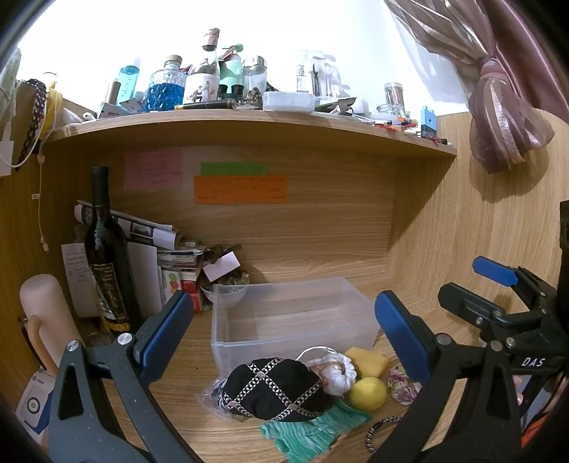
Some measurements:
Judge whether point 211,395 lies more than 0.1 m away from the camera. yes
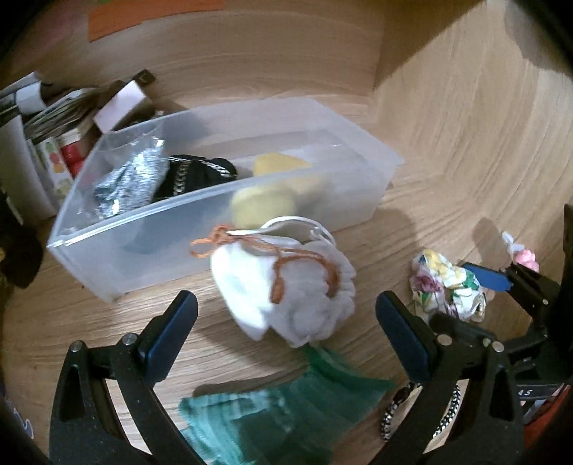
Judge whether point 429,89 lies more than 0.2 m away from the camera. yes
